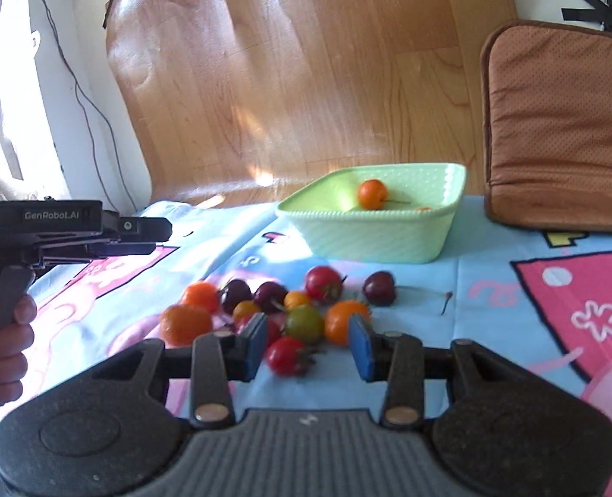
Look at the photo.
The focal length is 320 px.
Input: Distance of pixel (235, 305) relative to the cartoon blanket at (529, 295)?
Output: That's roughly 0.222 meters.
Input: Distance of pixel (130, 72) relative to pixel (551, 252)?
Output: That's roughly 0.783 meters.
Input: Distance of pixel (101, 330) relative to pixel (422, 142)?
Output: That's roughly 0.467 meters.
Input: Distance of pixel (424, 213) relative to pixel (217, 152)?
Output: That's roughly 0.468 meters.
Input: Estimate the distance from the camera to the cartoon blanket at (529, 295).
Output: About 0.188 meters from the camera.
